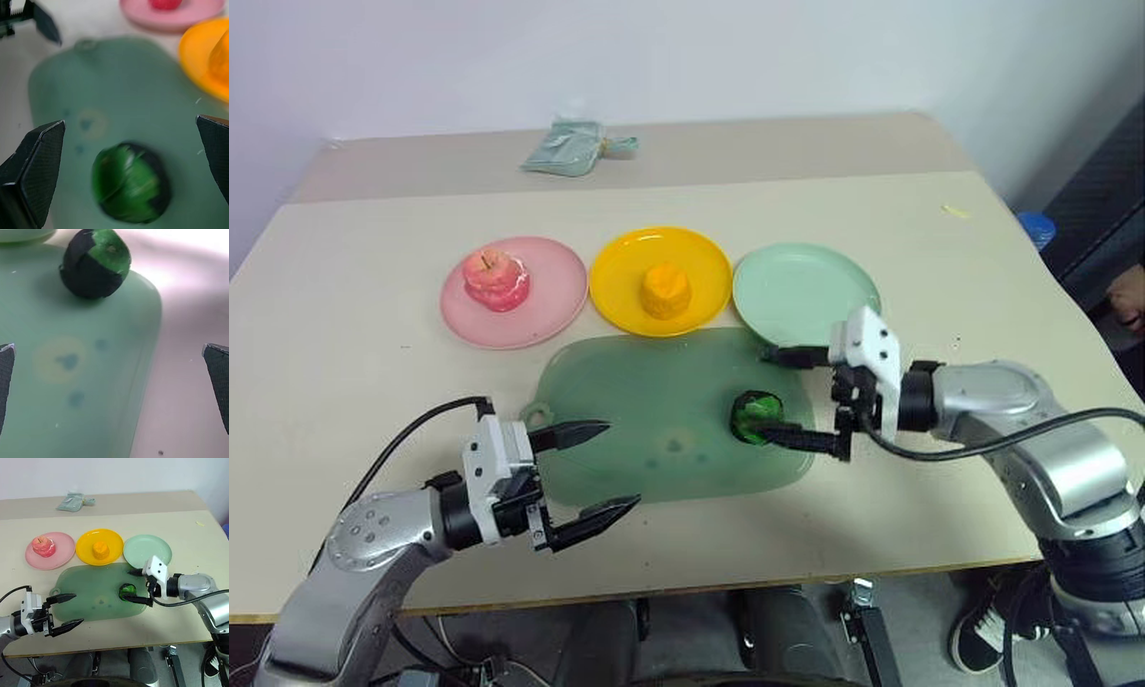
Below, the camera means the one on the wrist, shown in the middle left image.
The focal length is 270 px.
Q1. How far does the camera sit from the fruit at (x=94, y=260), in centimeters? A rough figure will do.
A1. 21 cm

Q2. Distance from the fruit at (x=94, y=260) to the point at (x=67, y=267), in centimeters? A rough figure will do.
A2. 3 cm

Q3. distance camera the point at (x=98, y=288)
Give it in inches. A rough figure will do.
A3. 9 in

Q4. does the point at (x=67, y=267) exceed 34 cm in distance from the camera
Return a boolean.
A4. false

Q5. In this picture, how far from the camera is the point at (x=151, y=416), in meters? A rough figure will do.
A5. 0.18 m

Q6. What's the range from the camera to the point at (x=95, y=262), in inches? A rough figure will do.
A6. 8 in

